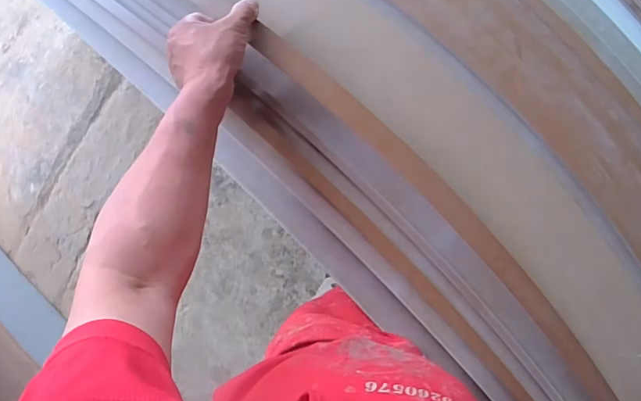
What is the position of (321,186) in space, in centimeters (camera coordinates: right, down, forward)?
(0.2, -1.7, 58.2)

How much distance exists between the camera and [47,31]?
1.659 metres

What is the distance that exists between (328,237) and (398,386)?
0.227m

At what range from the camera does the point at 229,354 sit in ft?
4.806

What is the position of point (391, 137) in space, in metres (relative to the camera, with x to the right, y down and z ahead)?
(0.078, -0.069, 0.523)

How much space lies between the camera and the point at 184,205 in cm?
42.3

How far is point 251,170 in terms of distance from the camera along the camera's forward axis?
0.603m

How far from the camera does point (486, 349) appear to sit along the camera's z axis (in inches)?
21.75

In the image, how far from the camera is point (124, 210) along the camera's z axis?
0.393 metres

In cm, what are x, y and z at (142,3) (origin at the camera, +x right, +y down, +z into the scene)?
(-23.6, -28.8, 60.7)

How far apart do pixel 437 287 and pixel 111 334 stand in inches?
15.29

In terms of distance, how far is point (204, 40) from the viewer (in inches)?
19.25

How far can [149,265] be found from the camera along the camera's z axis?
37.9 centimetres

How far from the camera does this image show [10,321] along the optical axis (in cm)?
127.1
